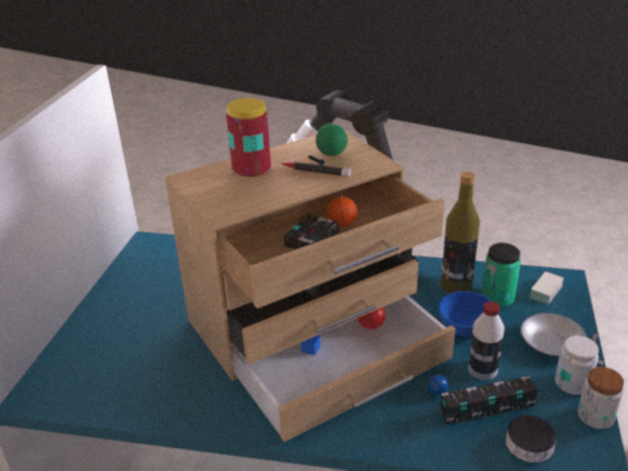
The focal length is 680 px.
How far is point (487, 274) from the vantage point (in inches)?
60.31

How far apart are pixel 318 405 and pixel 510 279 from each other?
1.797 ft

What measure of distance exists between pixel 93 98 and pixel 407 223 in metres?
0.824

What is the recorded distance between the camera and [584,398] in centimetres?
123.9

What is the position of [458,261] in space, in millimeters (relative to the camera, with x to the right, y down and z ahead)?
(330, 59, 1545)

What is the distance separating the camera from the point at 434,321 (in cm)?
141.2

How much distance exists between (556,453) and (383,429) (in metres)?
0.314

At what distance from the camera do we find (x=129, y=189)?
5.975ft

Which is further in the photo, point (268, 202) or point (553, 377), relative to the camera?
point (553, 377)

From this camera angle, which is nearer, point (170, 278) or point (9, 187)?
point (9, 187)

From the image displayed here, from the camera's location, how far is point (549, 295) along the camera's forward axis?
5.071 ft

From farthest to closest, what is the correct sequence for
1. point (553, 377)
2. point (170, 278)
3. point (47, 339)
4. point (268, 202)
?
point (170, 278), point (47, 339), point (553, 377), point (268, 202)

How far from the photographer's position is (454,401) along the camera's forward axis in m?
1.256

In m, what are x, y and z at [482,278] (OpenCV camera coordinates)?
(0.411, 0.104, 1.652)

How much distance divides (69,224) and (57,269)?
0.343 ft

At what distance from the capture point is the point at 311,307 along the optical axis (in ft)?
4.290

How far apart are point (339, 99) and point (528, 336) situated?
0.702 m

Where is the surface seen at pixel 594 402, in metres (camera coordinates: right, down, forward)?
(0.508, 0.304, 1.217)

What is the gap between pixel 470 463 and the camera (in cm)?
119.6

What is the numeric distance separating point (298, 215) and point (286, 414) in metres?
0.400

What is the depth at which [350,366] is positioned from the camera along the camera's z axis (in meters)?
1.400

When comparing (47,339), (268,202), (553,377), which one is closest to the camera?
(268,202)

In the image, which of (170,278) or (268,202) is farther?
(170,278)
